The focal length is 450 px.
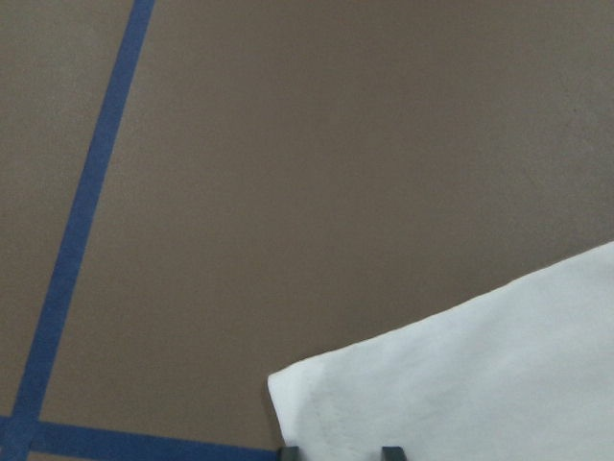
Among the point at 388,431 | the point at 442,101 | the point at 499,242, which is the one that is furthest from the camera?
the point at 442,101

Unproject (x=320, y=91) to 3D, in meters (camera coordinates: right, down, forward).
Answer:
(0.006, -0.064, 0.202)

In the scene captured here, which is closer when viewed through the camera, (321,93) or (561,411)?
(561,411)

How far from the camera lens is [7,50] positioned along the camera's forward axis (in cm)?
20.8

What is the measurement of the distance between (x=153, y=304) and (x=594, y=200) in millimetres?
184

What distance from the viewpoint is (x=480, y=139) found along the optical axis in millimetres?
194

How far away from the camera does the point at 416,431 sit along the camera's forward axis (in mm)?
156

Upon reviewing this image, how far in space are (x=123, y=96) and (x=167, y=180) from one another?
4.8 cm

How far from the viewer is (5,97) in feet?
0.66

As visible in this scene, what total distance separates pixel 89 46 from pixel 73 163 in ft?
0.20

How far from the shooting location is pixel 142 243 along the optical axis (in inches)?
7.03

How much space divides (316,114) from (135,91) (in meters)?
0.08

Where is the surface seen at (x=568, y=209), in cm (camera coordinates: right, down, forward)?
(10.8, -1.0, 18.4)

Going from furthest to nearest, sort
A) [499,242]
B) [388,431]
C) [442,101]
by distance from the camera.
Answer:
[442,101]
[499,242]
[388,431]

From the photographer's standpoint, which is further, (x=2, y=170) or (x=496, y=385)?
(x=2, y=170)

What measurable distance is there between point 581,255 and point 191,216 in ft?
0.52

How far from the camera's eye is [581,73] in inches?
8.10

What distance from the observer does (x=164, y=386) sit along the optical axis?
6.35 inches

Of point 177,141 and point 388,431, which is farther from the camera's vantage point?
point 177,141

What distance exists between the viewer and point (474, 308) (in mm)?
170

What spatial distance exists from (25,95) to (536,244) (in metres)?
0.23

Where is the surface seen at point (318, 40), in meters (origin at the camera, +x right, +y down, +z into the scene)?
(0.005, -0.091, 0.211)

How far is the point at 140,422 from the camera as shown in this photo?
158 mm
